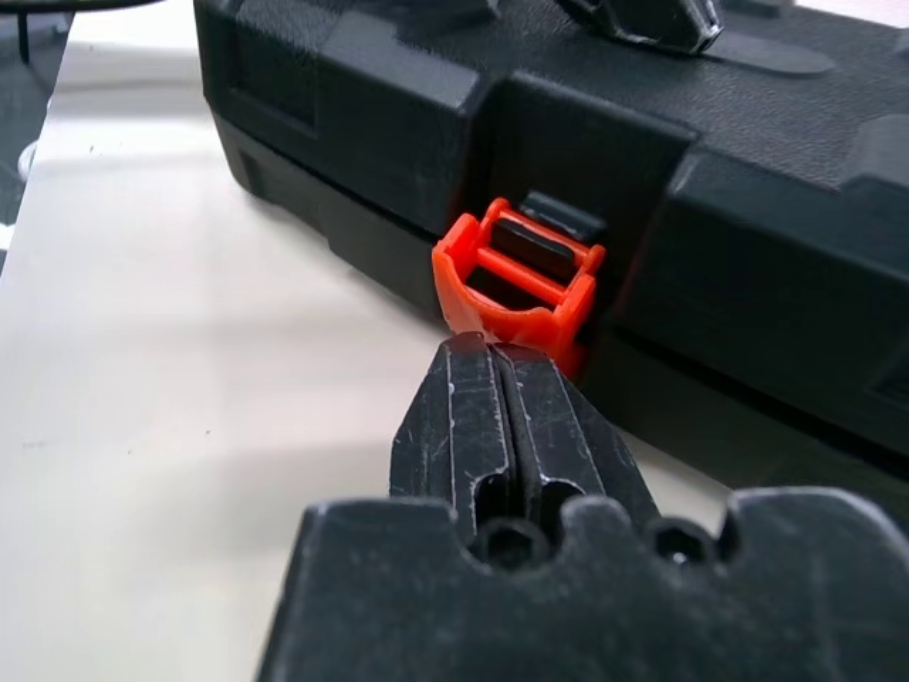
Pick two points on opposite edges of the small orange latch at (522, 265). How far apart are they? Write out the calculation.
Real span ≈ 2.3 cm
Endpoints: (493, 342), (539, 224)
Span in the image = √((539 − 493)² + (342 − 224)²) = 127 px
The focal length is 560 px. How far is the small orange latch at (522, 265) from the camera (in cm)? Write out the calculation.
Distance = focal length × real span / span in the image = 560 × 2.3 / 127 = 10.1 cm
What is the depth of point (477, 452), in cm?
6.3
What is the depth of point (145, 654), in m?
0.09
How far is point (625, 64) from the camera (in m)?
0.11
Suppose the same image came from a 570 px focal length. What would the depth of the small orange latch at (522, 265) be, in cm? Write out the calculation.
Distance = focal length × real span / span in the image = 570 × 2.3 / 127 = 10.3 cm
